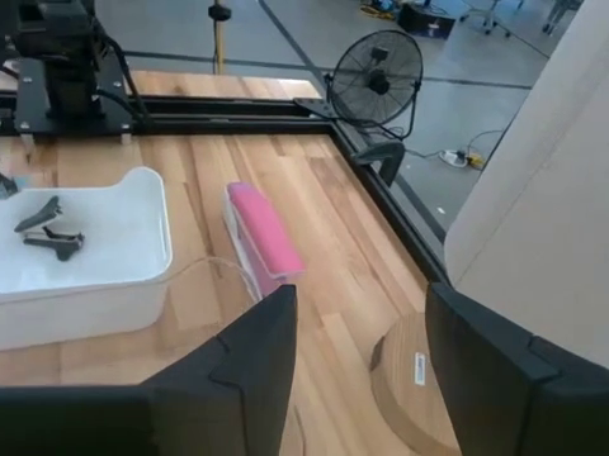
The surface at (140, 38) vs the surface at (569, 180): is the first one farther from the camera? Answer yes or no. yes
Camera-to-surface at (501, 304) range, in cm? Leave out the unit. 23.3
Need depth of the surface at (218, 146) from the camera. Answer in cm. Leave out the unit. 59.9
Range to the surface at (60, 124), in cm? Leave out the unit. 51.0
